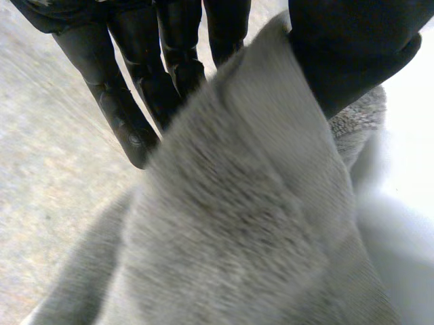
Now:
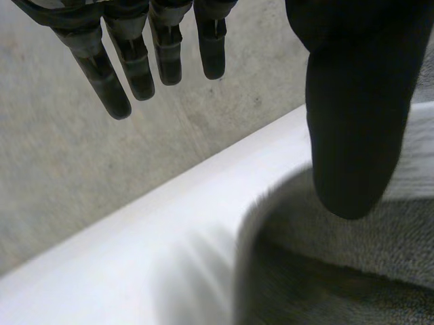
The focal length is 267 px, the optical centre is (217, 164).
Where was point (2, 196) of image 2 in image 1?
out of view
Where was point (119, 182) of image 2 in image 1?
[66, 229]
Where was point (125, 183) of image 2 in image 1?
[72, 227]
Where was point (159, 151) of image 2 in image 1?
[96, 180]
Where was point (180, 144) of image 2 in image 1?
[117, 165]
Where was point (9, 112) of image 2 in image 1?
out of view
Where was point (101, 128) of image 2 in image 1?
[19, 183]
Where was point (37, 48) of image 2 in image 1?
out of view
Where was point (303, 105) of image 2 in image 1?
hidden
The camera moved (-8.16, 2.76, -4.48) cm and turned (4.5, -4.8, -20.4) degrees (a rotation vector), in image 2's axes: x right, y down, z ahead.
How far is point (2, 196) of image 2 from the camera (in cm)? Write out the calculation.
In image 1: out of view, so can't triangulate
Depth ≈ 54.8 cm
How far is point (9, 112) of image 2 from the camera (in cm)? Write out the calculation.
In image 1: out of view, so can't triangulate
Depth ≈ 53.7 cm
